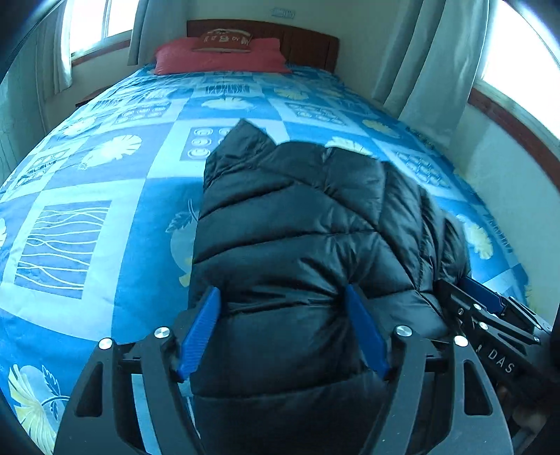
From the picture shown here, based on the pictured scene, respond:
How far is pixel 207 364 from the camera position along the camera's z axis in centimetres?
9.7

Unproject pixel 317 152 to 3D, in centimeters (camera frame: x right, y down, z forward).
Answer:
(2.9, -7.0, 17.2)

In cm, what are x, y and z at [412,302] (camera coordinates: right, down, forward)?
(8.6, 4.5, 11.8)

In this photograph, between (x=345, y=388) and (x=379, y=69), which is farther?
(x=379, y=69)

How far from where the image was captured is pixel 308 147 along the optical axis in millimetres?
176

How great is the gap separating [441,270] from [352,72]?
1.490 m

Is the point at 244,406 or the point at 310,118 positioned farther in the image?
the point at 310,118

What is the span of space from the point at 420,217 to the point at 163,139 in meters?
0.420

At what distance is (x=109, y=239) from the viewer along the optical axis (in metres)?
0.185

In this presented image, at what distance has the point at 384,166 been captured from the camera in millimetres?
170

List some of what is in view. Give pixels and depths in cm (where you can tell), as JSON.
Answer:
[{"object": "blue patterned bedspread", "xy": [105, 196], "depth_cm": 22.0}, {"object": "wall", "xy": [506, 196]}, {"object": "wooden headboard", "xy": [308, 42]}, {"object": "black puffer jacket", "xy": [297, 217], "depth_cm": 13.8}]

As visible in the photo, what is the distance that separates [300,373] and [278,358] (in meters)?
0.014

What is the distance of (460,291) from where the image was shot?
113 millimetres

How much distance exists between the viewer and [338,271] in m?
0.121

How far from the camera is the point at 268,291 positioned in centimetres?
11.5

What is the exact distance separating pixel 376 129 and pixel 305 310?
67.7 cm

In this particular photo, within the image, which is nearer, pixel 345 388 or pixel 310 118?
pixel 345 388

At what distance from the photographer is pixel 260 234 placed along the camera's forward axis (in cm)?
13.5
